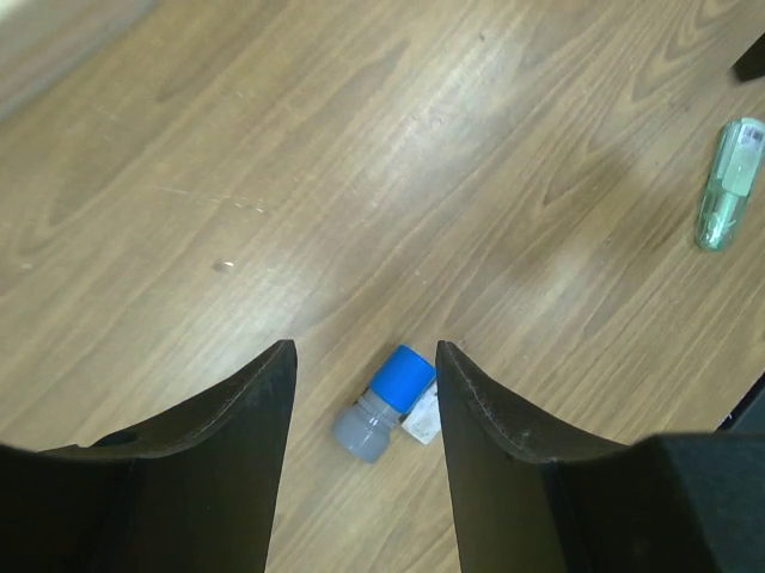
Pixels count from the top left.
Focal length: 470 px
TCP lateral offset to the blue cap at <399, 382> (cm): right: 1.4
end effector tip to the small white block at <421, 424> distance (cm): 13.9
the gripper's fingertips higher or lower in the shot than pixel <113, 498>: higher
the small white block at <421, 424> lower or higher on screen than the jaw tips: lower
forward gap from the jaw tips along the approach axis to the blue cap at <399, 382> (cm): 4.5
